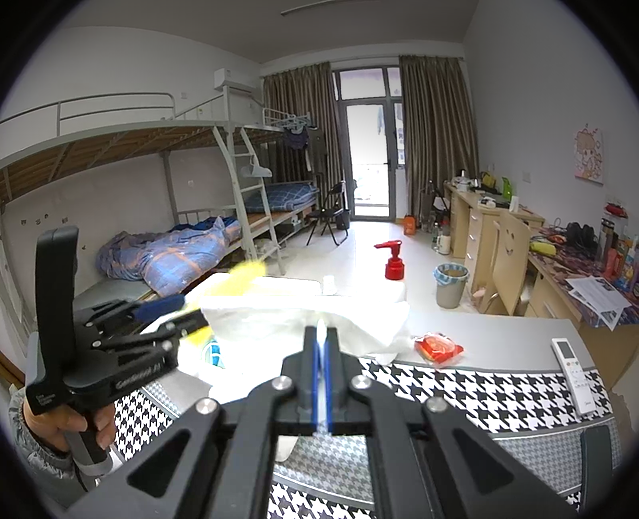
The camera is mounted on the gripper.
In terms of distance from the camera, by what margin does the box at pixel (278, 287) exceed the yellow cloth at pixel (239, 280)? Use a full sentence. The distance from the camera to the box at pixel (278, 287) exceeds that to the yellow cloth at pixel (239, 280) by 66 millimeters.
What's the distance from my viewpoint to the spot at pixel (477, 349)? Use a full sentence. The spot at pixel (477, 349) sits 363 millimeters from the camera.
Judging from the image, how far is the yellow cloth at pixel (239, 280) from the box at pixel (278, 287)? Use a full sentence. The straight-line distance between the yellow cloth at pixel (239, 280) and the box at pixel (278, 287) is 73 millimeters.
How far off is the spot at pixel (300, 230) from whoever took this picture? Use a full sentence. As far as I can tell, the spot at pixel (300, 230) is 3661 millimeters from the camera.
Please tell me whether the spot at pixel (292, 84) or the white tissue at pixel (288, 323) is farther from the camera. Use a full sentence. Of the spot at pixel (292, 84) and the white tissue at pixel (288, 323), the one with the larger depth is the spot at pixel (292, 84).
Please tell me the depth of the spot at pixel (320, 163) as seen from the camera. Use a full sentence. Along the camera's viewing axis, the spot at pixel (320, 163) is 3460 millimeters out.
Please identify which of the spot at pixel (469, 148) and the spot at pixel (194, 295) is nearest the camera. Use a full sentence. Between the spot at pixel (469, 148) and the spot at pixel (194, 295), the one closer to the camera is the spot at pixel (194, 295).
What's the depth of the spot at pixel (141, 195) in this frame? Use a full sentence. From the viewpoint of this photo, the spot at pixel (141, 195) is 1896 millimeters away.
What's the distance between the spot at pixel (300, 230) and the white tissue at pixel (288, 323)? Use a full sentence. The actual distance between the spot at pixel (300, 230) and the white tissue at pixel (288, 323) is close to 3607 millimeters.
